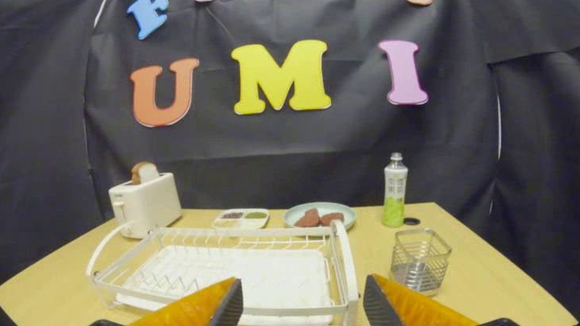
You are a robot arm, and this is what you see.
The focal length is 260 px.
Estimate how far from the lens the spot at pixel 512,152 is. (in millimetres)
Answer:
714 millimetres.
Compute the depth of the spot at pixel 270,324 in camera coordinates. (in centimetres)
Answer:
27.5 centimetres.
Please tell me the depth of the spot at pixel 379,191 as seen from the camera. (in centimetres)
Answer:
91.5 centimetres.
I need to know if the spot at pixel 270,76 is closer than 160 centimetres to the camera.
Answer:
Yes.
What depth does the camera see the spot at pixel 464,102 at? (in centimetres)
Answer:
83.0 centimetres.
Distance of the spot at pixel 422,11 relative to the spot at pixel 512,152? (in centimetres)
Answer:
77.7 centimetres.
